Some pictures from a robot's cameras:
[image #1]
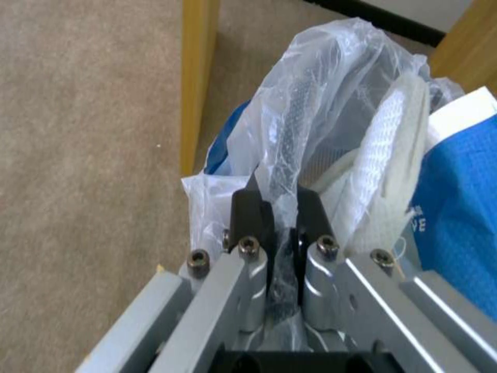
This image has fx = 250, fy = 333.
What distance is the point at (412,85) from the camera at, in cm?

The point at (412,85) sits about 13.5 cm away.

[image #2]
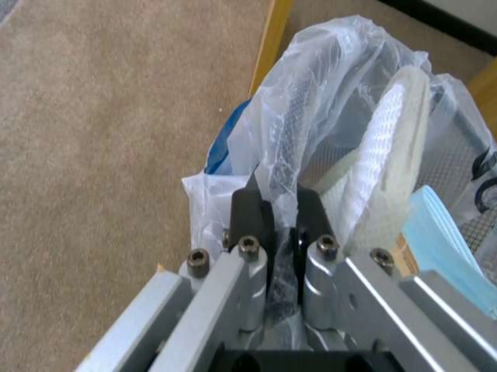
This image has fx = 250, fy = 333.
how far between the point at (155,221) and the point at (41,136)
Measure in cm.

It's about 25.6 cm.

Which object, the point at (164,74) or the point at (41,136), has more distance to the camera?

The point at (164,74), by depth.

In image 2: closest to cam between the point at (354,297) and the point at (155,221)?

The point at (354,297) is nearer.

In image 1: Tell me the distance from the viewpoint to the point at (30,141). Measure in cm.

Roughly 48.1 cm from the viewpoint.

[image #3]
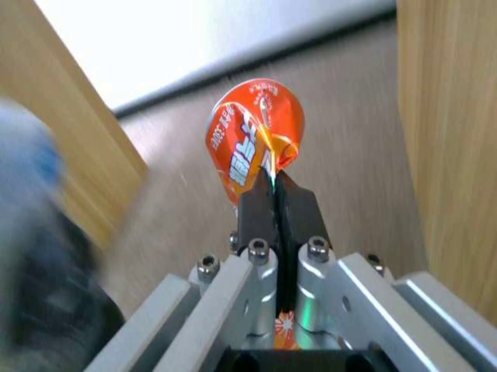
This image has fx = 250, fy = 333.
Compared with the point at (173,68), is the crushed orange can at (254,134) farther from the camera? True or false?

false

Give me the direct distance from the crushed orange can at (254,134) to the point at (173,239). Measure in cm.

Around 41.7 cm, point to point.

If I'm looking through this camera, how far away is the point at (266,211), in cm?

It's 11.4 cm away.

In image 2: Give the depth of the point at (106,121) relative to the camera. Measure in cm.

Around 51.3 cm.

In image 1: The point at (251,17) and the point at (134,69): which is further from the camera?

It's the point at (251,17).

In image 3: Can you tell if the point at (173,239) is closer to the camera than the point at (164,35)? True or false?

true

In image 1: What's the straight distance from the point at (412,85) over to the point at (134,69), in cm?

Approximately 61.7 cm.

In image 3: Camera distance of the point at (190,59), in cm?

82.8 cm, roughly.

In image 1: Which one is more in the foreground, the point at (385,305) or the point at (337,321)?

The point at (385,305), I think.

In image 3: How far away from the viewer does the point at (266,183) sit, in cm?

That's 13.5 cm.

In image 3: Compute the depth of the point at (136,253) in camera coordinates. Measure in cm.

The point at (136,253) sits about 54.9 cm away.

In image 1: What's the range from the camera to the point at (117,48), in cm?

The camera is 61.8 cm from the point at (117,48).

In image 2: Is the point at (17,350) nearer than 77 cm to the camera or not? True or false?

true

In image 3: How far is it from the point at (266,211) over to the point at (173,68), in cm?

Around 85.6 cm.

